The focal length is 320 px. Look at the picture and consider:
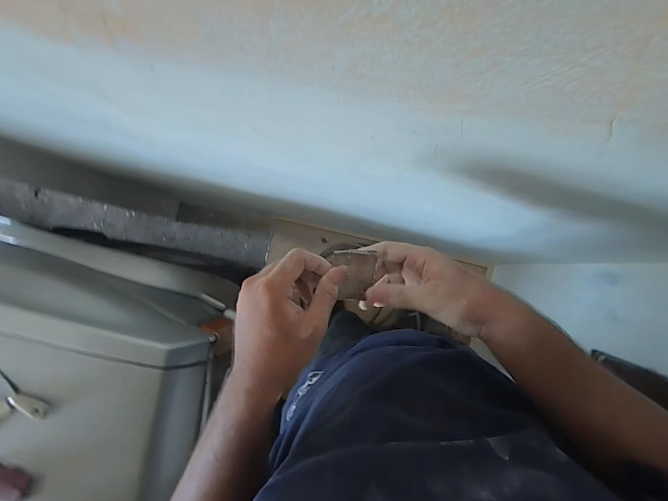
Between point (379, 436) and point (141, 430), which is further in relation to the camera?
point (141, 430)

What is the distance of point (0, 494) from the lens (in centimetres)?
66.8

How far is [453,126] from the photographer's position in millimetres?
256

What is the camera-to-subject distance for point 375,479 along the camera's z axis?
22.2 centimetres

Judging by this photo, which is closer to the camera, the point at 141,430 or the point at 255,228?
the point at 141,430

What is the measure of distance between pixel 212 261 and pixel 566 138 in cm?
152.4

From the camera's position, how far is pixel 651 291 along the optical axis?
0.541 m

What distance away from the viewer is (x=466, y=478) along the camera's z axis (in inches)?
8.43

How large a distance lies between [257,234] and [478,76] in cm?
174.7

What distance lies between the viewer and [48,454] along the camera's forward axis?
0.694m

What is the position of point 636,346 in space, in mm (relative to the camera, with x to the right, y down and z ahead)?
(539, 171, 562)

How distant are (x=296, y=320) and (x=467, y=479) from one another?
16.7 centimetres

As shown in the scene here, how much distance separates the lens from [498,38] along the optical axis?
158 mm

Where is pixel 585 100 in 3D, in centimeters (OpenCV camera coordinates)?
(14.9, -8.9, 18.7)

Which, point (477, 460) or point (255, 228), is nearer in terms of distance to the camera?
point (477, 460)

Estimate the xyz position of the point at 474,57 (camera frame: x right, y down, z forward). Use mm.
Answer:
(77, -106, 175)

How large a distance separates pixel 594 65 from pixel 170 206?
2068 millimetres

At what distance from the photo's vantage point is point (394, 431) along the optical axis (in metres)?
0.262

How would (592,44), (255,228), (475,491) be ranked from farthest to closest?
(255,228) → (475,491) → (592,44)

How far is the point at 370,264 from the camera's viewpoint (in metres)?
0.329

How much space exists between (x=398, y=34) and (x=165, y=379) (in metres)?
0.853

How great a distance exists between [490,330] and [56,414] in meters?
0.926

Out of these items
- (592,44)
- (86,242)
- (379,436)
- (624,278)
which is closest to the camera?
(592,44)
